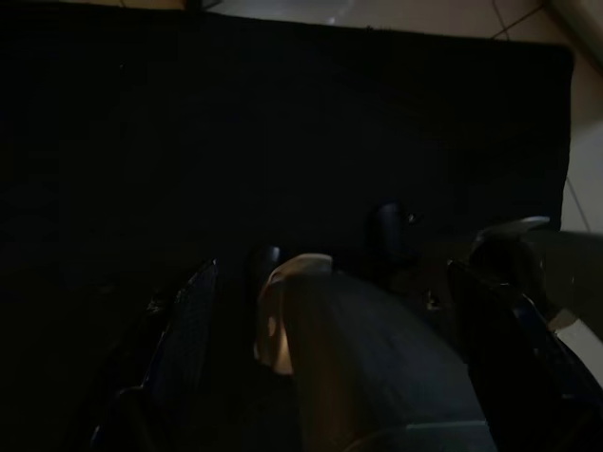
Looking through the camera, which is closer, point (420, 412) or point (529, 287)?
point (420, 412)

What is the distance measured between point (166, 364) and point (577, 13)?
956mm

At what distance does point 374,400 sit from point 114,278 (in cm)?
54.8

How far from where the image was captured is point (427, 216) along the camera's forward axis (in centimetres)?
70.0

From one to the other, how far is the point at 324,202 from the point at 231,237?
0.165m

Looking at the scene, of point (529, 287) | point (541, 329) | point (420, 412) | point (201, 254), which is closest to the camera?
point (541, 329)

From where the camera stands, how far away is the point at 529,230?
315 mm

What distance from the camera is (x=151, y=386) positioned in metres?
0.067

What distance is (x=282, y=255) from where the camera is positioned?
62.9 cm

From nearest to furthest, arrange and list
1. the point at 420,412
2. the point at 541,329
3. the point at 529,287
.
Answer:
the point at 541,329, the point at 420,412, the point at 529,287

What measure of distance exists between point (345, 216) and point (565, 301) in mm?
411

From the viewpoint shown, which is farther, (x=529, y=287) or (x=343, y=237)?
(x=343, y=237)

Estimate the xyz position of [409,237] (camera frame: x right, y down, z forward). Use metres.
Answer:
(0.194, 0.021, 0.680)

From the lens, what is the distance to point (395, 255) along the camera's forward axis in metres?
0.653

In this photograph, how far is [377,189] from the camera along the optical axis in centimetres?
66.8

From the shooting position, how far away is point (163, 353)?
2.83 inches

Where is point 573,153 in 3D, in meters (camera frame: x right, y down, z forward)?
(0.568, -0.152, 0.787)

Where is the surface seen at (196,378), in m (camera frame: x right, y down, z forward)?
(-0.025, 0.037, 0.092)

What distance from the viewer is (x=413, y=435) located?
4.40 inches

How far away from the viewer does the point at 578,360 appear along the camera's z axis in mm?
70

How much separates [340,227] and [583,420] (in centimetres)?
59.0

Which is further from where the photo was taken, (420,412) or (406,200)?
(406,200)

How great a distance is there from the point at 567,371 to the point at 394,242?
60.4 centimetres
